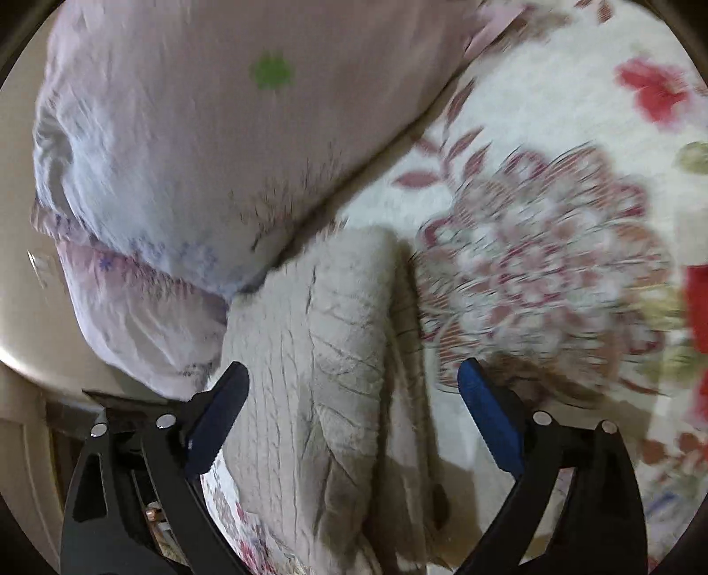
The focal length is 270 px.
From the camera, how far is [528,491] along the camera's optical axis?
0.141ft

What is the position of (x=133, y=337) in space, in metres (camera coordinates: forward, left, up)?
(0.325, 0.343, -0.074)

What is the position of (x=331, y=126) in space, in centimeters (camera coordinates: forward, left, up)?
(17.1, 1.5, 11.7)

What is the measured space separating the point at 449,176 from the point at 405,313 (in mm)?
87

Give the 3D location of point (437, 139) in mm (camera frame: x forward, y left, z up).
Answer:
(158, -57, 100)

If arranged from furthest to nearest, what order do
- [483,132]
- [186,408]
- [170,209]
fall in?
[170,209]
[483,132]
[186,408]

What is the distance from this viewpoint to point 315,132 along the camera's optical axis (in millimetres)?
171

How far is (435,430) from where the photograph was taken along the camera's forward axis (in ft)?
0.417

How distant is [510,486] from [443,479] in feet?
0.127

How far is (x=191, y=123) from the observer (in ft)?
0.431

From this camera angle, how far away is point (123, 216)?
17.8 cm

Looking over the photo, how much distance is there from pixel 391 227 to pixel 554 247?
106mm

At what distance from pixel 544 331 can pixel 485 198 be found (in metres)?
0.075

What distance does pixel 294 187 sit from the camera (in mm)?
216

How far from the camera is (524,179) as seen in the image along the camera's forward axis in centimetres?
11.2

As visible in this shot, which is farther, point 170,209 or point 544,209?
point 170,209

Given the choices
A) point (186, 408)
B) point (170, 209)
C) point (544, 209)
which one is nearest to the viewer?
point (186, 408)

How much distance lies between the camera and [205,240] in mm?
235

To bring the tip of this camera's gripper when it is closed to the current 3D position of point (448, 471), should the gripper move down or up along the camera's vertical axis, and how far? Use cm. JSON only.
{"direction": "down", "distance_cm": 5.8}

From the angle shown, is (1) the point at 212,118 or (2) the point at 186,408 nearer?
(2) the point at 186,408

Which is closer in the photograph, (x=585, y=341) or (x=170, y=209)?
(x=585, y=341)

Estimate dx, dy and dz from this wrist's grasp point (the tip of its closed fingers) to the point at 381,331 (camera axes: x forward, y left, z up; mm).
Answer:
(16, -14, 15)

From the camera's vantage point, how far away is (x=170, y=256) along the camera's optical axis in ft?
0.787

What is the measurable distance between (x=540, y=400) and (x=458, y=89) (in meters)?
0.198

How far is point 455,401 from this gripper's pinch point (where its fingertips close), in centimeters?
5.4

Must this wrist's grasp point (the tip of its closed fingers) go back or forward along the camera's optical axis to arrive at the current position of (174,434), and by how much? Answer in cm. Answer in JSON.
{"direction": "back", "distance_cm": 6.5}
